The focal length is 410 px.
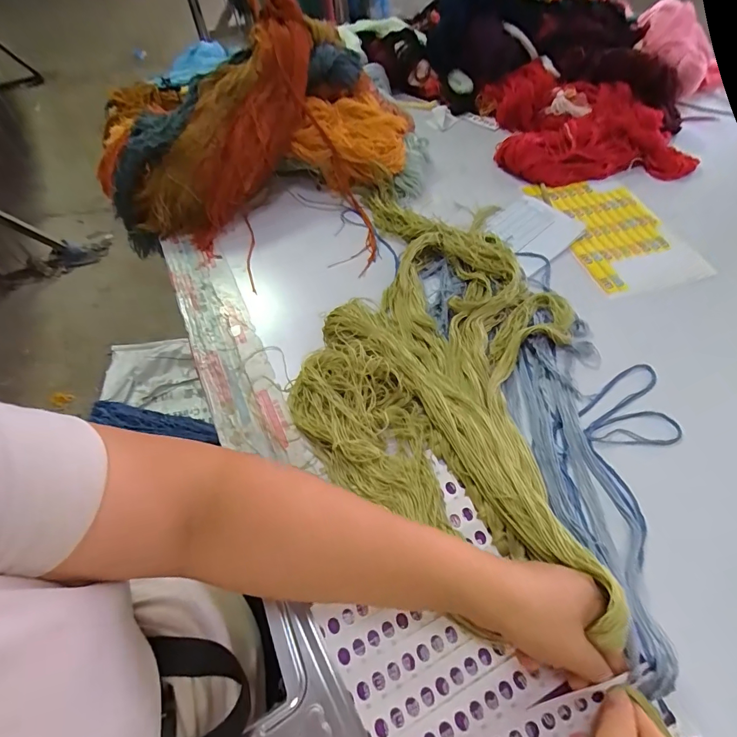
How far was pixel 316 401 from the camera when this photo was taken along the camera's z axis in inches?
17.41

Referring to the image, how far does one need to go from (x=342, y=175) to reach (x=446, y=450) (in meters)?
0.486

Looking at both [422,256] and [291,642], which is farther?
[422,256]

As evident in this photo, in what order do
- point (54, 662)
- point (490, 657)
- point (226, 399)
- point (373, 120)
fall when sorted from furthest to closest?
1. point (373, 120)
2. point (226, 399)
3. point (490, 657)
4. point (54, 662)

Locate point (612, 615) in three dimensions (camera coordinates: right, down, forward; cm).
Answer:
(16.8, 17.0, 28.4)

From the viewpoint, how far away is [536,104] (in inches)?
28.91

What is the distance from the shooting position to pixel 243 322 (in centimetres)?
54.2

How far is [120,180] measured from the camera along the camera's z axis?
628 mm

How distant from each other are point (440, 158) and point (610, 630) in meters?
0.729

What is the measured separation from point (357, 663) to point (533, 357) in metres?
0.356

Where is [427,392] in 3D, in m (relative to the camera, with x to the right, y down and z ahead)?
(0.062, 0.025, 0.436)

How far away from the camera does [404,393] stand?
449mm

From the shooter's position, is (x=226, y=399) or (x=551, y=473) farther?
(x=226, y=399)

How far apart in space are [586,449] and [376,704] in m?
0.296

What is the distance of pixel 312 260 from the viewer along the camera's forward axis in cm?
60.8

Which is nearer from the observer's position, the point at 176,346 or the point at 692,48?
the point at 692,48

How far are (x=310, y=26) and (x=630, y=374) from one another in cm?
63.6

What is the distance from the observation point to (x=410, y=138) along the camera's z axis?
67.9 cm

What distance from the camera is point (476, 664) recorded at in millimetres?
328

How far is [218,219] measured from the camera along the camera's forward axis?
629 millimetres

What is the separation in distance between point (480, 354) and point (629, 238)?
322 millimetres

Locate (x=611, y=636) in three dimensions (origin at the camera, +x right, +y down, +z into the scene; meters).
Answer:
(0.168, 0.186, 0.286)

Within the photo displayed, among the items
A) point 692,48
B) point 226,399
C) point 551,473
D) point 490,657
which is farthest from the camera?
point 692,48
